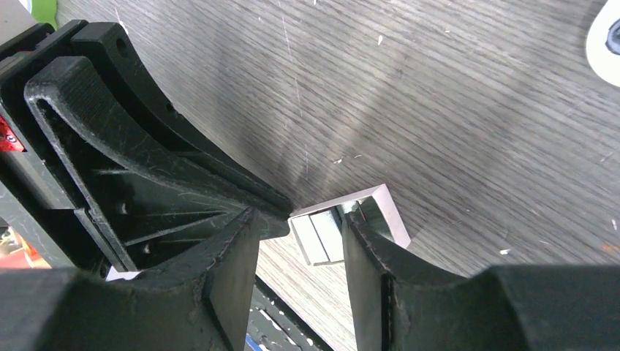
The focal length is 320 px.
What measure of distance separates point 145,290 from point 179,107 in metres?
0.194

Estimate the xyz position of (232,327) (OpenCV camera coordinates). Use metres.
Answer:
(-0.022, 0.044, 0.093)

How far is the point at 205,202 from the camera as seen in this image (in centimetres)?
14.5

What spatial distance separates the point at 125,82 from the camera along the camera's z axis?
4.87 inches

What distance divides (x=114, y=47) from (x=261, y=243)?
137 mm

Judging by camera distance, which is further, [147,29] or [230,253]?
[147,29]

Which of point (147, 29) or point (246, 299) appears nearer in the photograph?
point (246, 299)

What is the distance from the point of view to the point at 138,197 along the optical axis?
0.454ft

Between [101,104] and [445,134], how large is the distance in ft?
0.405

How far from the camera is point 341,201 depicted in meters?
0.147

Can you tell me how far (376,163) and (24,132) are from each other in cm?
12.5

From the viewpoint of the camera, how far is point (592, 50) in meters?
0.083

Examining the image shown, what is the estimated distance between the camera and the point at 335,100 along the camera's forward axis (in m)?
0.142

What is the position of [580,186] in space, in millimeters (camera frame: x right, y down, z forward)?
(88, 2, 100)

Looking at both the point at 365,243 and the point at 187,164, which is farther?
the point at 187,164

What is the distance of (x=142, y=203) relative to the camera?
14.2 cm

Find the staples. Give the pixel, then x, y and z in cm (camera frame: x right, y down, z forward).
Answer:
(322, 236), at (0.8, 2.8, 15.8)

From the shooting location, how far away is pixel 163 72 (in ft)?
0.699
